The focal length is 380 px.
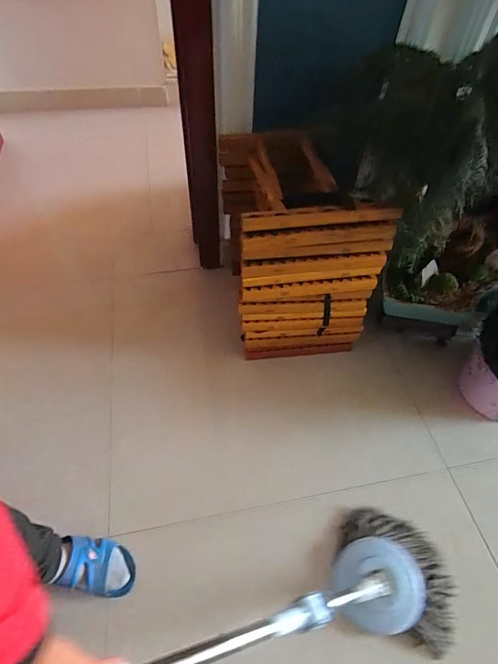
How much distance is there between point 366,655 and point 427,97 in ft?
3.685

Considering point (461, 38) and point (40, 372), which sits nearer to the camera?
point (461, 38)

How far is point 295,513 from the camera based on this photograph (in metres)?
0.856

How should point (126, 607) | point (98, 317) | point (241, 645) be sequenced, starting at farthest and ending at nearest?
1. point (98, 317)
2. point (126, 607)
3. point (241, 645)

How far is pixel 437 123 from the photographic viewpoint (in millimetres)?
841

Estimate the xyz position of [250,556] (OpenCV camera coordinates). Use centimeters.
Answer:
(0.3, 47.8, 81.4)

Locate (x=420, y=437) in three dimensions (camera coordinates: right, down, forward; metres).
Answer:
(0.450, 0.276, 1.003)

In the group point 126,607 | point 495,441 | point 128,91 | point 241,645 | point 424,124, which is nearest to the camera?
point 241,645

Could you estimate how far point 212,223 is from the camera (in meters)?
1.357

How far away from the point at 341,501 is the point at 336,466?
8.4 centimetres

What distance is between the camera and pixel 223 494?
89.7 centimetres

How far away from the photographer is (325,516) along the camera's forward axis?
855mm

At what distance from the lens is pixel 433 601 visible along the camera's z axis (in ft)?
2.485

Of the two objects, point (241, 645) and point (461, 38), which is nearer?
point (241, 645)

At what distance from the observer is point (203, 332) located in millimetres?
1349

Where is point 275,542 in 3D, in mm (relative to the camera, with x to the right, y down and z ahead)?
(57, 455, 828)

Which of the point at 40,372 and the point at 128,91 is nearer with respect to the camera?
the point at 40,372

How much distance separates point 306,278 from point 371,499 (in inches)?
20.92

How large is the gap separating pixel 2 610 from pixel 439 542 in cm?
84.1

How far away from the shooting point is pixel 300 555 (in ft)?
2.671

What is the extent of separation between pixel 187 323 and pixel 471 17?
1.145 metres

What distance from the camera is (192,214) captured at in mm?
1430

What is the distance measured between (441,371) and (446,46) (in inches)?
32.01
